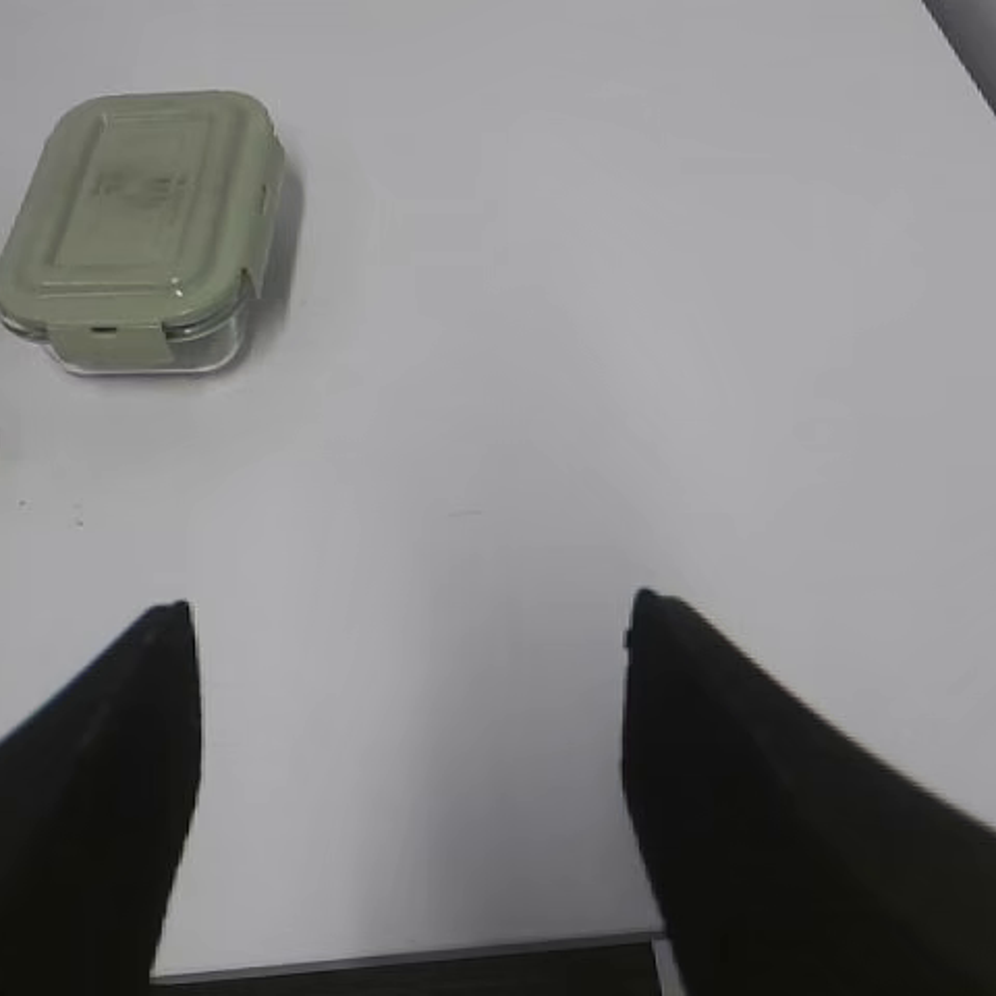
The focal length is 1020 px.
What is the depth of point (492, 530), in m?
0.389
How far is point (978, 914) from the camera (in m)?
0.063
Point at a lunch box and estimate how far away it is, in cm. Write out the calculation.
Location: (135, 198)
Edge pixels: (9, 233), (277, 233)
Span in pixels = 277 - 9 = 268 px
True span ≈ 10.9 cm
Depth = focal length * true span / span in pixels = 1020 * 10.9 / 268 = 41.5 cm
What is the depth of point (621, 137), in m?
0.509
